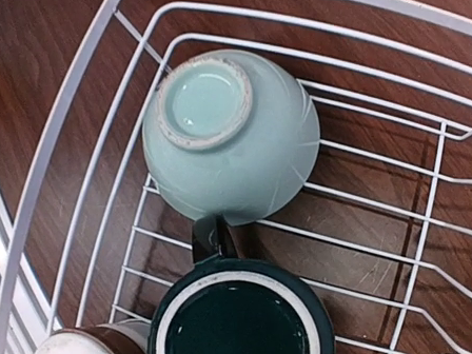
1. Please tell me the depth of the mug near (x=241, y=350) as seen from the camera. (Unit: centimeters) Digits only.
13.8
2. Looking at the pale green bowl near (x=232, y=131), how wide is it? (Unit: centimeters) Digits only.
10.1
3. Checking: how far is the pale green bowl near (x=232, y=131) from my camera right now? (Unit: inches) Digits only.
6.8
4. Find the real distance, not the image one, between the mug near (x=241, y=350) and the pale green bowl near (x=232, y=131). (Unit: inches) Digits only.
4.0
